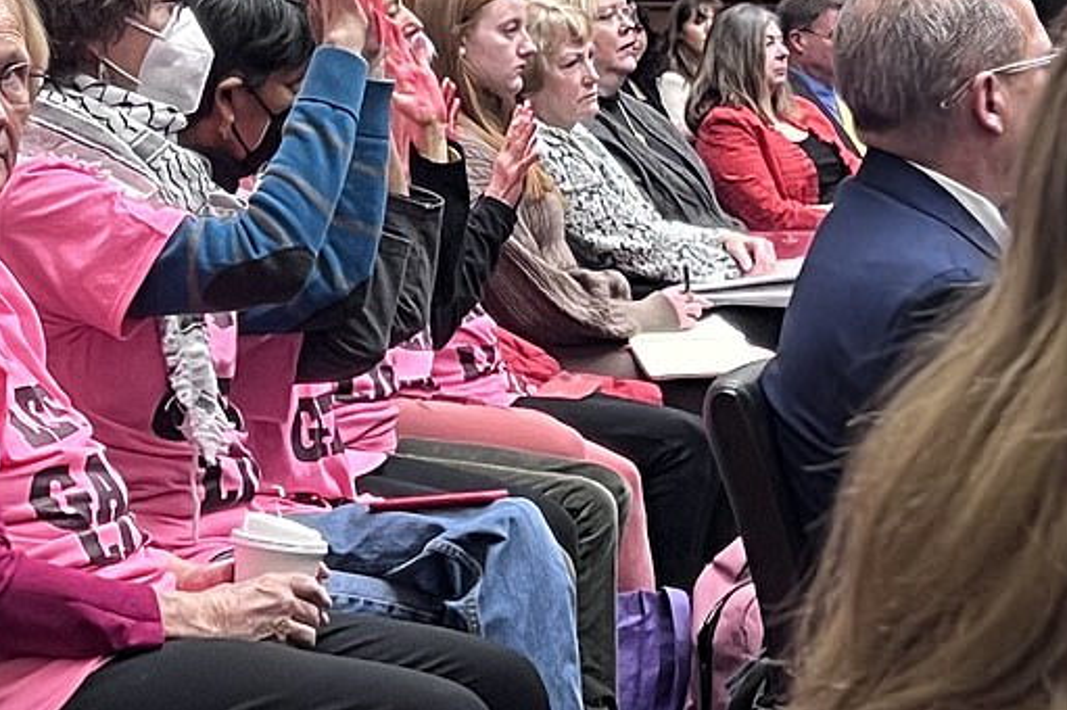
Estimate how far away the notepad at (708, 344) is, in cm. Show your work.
Opposite edges: (645, 377), (761, 346)
Physical span ~ 22.4 cm
Span in the image = sqrt((761 - 645)**2 + (377 - 346)**2) = 120 px
Focal length ~ 2720 px
Depth = focal length * physical span / span in the image = 2720 * 22.4 / 120 = 507.7 cm
